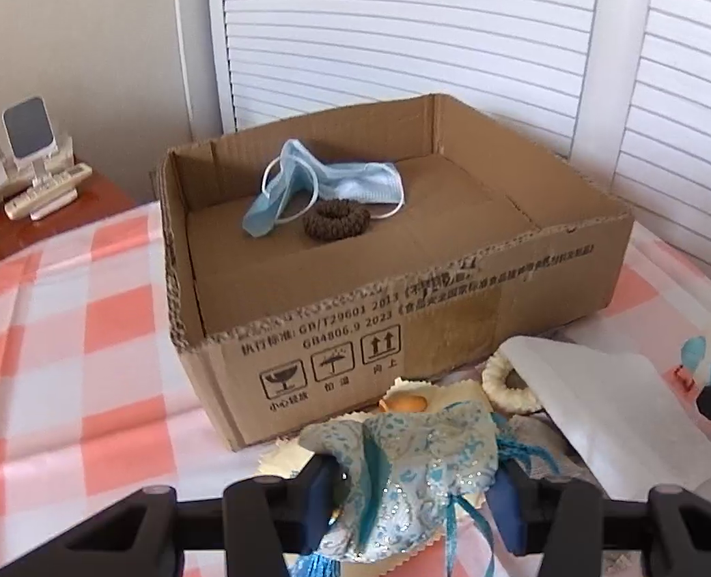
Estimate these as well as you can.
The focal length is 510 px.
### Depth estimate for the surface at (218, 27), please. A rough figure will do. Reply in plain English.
Around 34 inches.

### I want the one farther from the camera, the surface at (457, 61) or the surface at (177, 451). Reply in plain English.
The more distant is the surface at (457, 61).

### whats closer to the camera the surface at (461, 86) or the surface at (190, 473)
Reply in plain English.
The surface at (190, 473) is closer.

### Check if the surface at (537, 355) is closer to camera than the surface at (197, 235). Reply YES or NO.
YES

